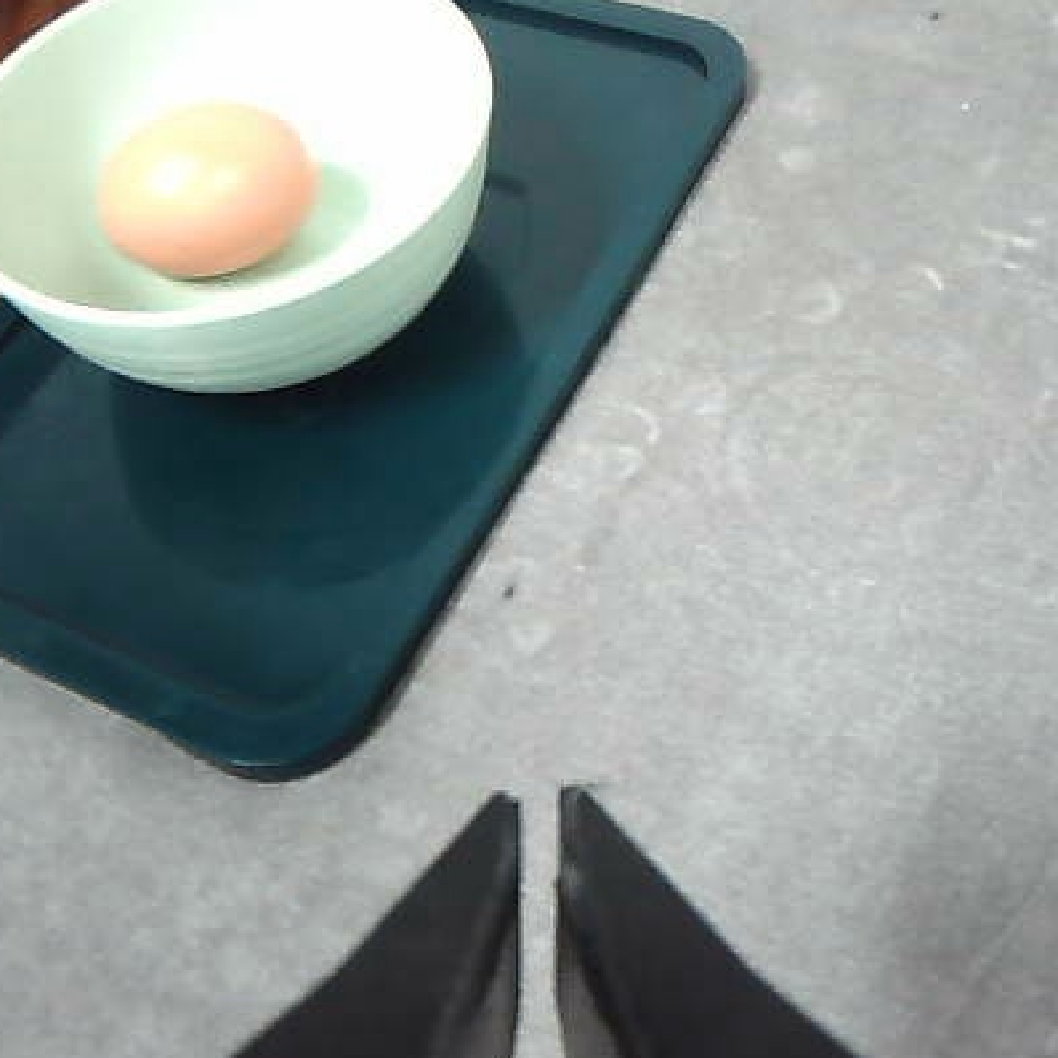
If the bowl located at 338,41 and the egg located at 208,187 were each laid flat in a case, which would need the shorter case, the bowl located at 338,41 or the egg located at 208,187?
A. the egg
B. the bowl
A. the egg
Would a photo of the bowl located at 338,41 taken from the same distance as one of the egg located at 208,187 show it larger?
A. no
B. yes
B. yes
